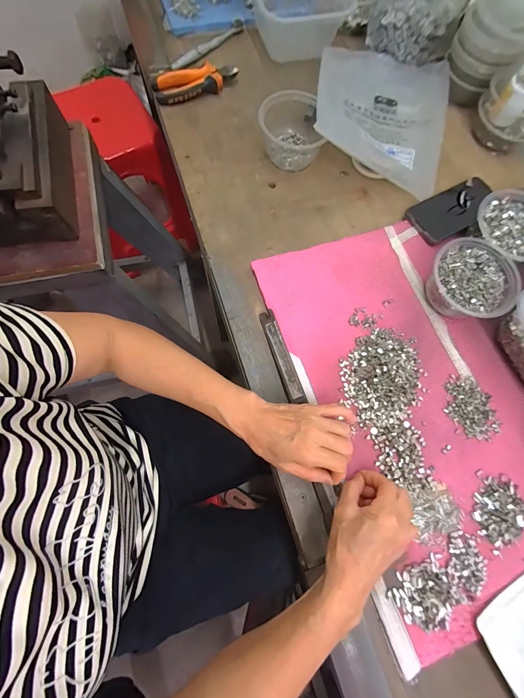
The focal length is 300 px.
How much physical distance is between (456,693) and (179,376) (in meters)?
0.466

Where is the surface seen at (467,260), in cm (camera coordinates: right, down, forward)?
(28.1, -12.2, 41.5)

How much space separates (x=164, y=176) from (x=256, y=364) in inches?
30.77

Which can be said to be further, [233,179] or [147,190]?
[147,190]

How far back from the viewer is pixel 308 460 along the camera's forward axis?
31.8cm

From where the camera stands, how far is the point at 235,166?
19.75 inches

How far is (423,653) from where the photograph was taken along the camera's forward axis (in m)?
0.331

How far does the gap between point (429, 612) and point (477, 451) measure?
0.194 metres

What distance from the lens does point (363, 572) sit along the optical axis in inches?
11.36

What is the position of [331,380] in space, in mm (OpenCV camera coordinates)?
(94, 43, 411)

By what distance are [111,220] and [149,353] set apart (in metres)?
0.532

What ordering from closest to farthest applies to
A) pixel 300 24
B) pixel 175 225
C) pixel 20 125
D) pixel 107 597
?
pixel 107 597 < pixel 20 125 < pixel 300 24 < pixel 175 225

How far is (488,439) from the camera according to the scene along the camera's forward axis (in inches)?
15.67

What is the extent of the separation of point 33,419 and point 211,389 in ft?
0.544

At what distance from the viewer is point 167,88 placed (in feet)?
1.698

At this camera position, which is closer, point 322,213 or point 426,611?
point 426,611

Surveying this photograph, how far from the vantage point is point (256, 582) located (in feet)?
1.489

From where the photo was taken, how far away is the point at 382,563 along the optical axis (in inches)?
11.52

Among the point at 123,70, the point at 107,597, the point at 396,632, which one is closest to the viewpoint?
the point at 107,597

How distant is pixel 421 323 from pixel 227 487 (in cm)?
46.0

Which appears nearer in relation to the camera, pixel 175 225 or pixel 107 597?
pixel 107 597

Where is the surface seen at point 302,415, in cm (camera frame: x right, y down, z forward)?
(4.6, 7.6, 34.7)

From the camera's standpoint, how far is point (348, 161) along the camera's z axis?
1.736 feet
